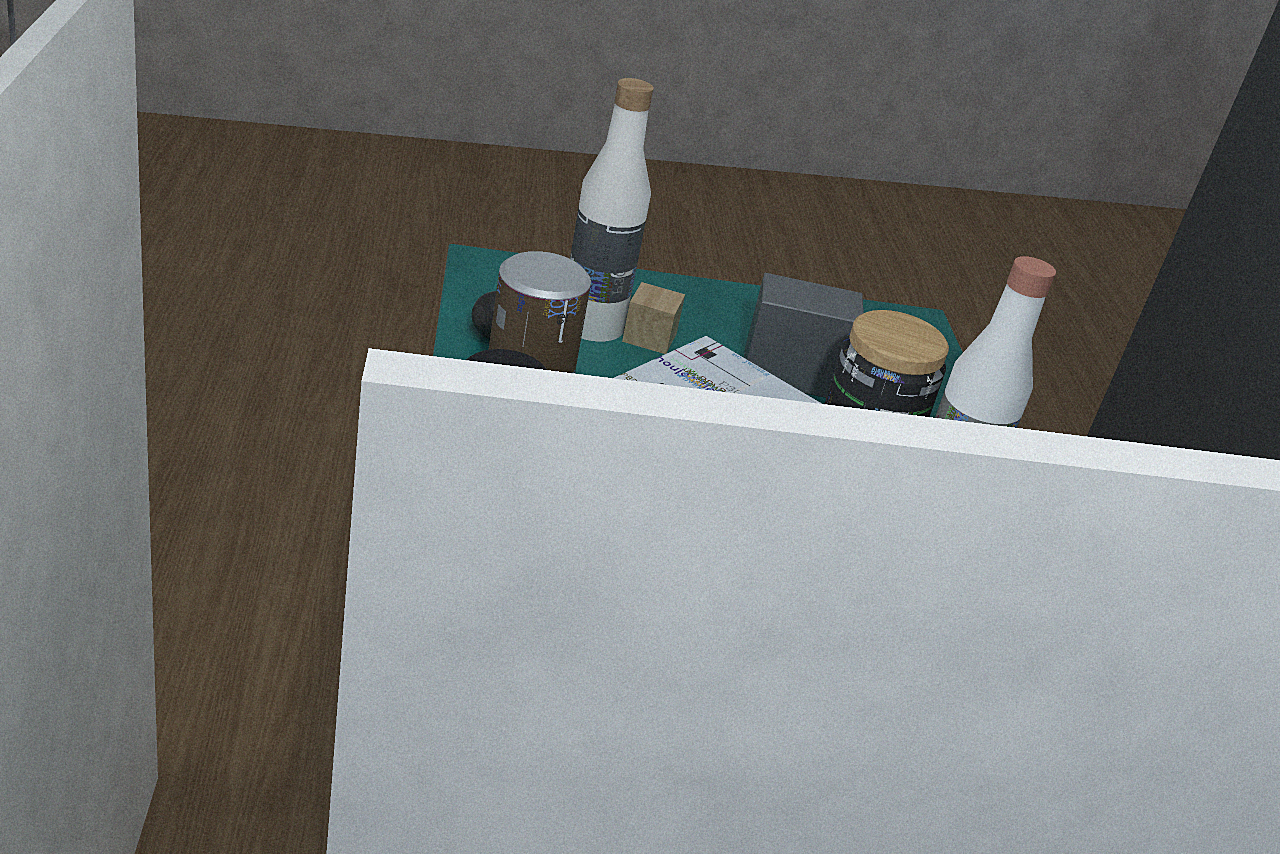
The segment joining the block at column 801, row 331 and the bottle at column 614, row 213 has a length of 7.5 inches.
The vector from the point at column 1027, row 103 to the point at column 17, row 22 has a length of 103.7 inches.
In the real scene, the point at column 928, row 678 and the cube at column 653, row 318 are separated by 28.6 inches, point to point.
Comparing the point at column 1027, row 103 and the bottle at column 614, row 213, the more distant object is the point at column 1027, row 103.
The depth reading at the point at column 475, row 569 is 18.9 inches.
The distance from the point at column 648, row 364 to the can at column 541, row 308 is 3.8 inches.
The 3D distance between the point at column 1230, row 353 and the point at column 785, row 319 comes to 16.9 inches.
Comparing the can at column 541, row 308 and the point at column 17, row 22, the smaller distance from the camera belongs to the can at column 541, row 308.
